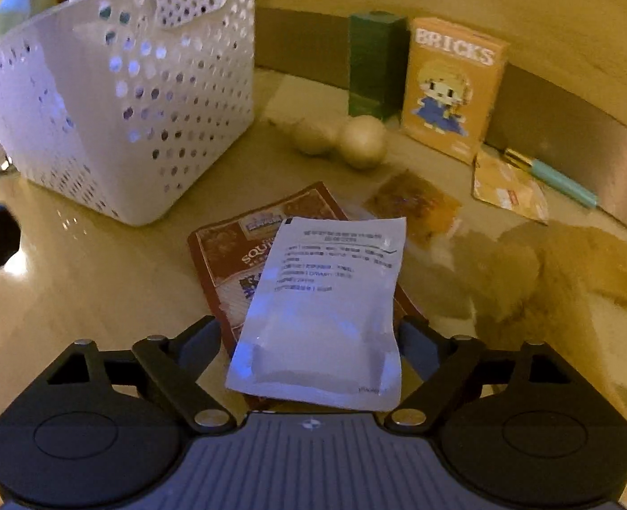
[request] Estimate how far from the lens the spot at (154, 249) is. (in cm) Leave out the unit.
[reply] 22.1
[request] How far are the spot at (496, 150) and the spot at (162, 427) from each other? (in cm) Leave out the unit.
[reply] 34.4
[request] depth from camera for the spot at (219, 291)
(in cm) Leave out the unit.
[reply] 19.7
